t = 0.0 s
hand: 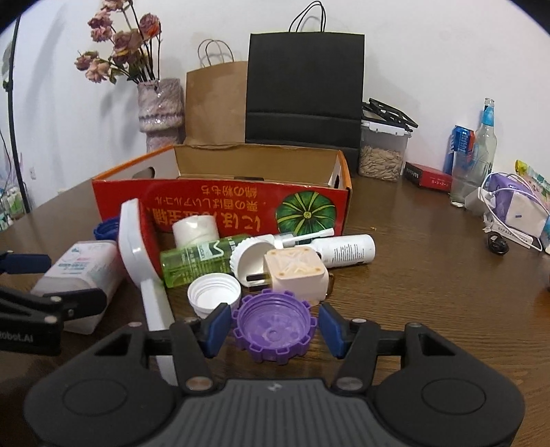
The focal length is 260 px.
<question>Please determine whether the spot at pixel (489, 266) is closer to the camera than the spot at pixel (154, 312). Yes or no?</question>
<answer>No</answer>
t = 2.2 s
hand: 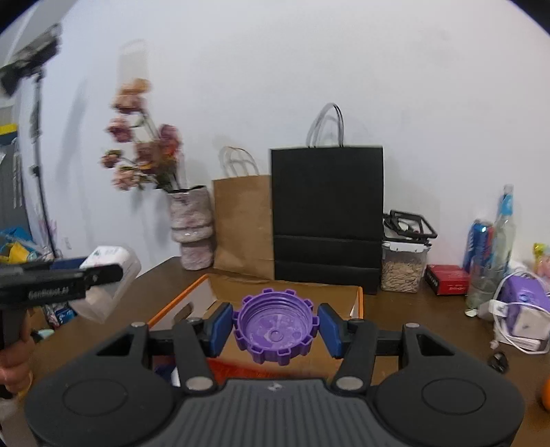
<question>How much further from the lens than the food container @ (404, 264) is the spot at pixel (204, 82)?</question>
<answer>The gap is 4.5 inches.</answer>
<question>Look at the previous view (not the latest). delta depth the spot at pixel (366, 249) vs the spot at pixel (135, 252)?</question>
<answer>About 2.3 inches further away.</answer>
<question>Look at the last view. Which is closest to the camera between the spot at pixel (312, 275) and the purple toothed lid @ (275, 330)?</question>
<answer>That would be the purple toothed lid @ (275, 330).</answer>
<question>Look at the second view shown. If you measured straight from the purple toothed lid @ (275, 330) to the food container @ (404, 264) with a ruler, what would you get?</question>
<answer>About 18.7 inches apart.</answer>
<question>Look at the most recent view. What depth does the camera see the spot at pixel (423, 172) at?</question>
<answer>The depth is 20.5 inches.</answer>
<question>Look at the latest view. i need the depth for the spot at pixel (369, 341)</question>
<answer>3.1 inches.</answer>
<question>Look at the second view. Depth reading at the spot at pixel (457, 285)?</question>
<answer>Its depth is about 18.9 inches.</answer>
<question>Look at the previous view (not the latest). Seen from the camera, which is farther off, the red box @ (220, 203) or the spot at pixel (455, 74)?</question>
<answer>The farther one is the spot at pixel (455, 74).</answer>
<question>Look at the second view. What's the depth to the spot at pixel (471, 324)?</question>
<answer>It's 15.1 inches away.</answer>
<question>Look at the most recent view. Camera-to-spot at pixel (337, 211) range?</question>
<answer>Estimated at 20.9 inches.</answer>
